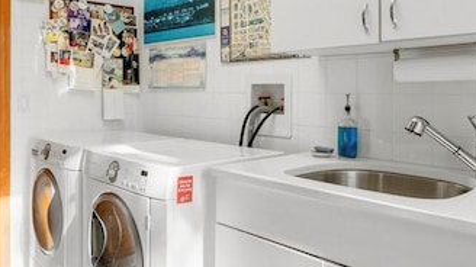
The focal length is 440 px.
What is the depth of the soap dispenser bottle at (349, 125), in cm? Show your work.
Opposite edges: (348, 93), (348, 158)
Physical span ≈ 27.6 cm
Span in pixels = 158 − 93 = 65 px
Depth = focal length × physical span ÷ span in pixels = 440 × 27.6 ÷ 65 = 186.8 cm
